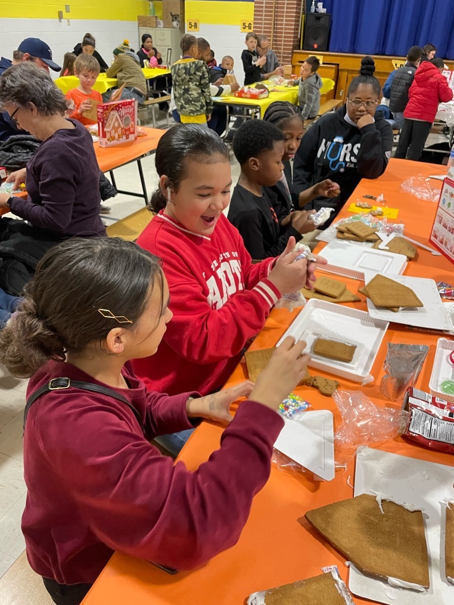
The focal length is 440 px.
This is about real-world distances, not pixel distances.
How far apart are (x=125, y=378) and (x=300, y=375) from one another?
41 centimetres

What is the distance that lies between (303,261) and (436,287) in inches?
23.8

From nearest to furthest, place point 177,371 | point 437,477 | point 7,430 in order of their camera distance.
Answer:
point 437,477
point 177,371
point 7,430

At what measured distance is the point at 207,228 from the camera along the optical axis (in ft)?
4.69

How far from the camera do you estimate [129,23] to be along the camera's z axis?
34.2ft

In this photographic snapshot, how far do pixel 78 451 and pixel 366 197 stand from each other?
7.81 ft

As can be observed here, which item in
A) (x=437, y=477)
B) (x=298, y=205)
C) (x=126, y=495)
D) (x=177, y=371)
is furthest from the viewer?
(x=298, y=205)

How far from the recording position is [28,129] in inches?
92.2

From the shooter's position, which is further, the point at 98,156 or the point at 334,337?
the point at 98,156

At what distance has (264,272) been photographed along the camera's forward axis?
164 cm

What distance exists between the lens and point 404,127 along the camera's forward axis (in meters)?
6.07

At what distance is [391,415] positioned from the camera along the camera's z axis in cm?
112

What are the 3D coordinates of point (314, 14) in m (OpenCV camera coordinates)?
(1.83, -6.02, 9.25)

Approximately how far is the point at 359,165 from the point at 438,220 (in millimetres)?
1172

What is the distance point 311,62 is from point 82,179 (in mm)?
5085

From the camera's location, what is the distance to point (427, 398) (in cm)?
113

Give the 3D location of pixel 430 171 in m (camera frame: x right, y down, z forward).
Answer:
(1.43, -0.92, 3.10)

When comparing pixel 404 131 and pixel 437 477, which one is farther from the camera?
pixel 404 131

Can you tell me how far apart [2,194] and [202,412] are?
6.56ft

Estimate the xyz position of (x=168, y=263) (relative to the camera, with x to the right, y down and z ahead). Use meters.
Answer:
(-0.17, -0.12, 1.30)

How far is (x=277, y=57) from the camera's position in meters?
9.68

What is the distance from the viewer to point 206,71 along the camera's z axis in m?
5.54
